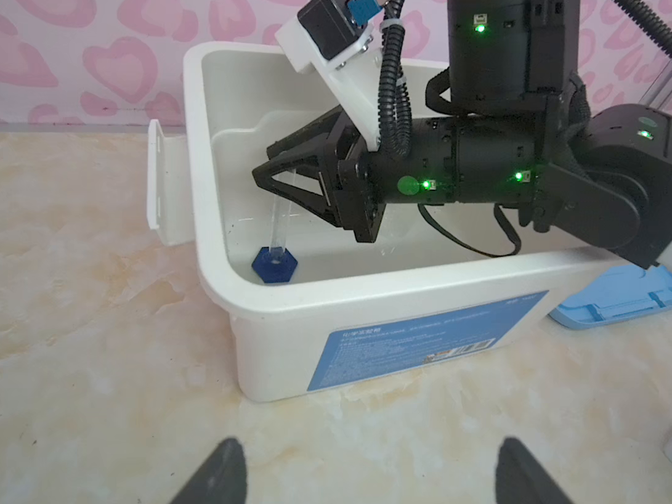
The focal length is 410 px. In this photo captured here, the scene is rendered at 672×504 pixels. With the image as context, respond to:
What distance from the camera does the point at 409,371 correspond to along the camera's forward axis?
381mm

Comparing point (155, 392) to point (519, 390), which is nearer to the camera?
point (155, 392)

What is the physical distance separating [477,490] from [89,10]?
0.558 metres

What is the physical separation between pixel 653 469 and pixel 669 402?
8.3cm

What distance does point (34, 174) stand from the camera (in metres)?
0.435

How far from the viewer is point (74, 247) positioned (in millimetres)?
394

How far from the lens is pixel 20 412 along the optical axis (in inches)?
12.21

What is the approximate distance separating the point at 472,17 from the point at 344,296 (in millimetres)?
153

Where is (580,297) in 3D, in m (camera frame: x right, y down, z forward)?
(0.289, 0.050, 0.470)

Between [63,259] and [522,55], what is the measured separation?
0.395 meters

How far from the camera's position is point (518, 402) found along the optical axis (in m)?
0.382

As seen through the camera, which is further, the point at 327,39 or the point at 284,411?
the point at 284,411

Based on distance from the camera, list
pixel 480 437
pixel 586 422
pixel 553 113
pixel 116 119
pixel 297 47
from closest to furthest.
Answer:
1. pixel 553 113
2. pixel 297 47
3. pixel 480 437
4. pixel 586 422
5. pixel 116 119

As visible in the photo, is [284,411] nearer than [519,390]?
Yes

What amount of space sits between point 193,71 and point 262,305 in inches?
7.35

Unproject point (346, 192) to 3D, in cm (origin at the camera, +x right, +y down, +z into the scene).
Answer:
(0.8, -3.7, 27.3)

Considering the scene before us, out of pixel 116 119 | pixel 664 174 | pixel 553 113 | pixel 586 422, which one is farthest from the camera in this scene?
pixel 116 119

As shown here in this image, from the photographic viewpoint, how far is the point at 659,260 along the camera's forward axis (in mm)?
216

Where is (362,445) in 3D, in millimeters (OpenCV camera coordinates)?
(22, 142, 336)

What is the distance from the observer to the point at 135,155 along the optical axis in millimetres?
478

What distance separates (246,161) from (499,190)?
236 mm

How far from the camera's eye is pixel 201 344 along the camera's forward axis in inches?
14.22

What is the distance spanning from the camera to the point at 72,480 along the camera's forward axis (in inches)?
11.51
